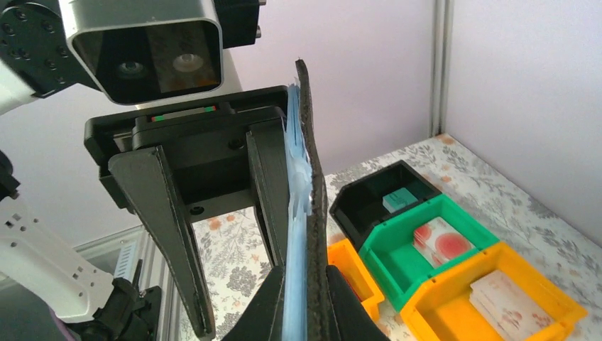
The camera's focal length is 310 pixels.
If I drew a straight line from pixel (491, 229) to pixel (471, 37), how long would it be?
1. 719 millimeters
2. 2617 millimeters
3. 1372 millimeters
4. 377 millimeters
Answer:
4
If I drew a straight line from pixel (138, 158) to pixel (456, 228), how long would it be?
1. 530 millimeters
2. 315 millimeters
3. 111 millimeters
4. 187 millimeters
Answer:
1
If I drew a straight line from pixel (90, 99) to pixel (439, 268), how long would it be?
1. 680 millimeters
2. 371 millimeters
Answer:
1
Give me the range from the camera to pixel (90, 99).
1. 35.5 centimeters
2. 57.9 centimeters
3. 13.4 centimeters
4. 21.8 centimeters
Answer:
2
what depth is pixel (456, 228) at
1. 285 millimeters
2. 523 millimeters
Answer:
2
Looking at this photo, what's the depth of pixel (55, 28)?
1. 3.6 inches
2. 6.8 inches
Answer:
2
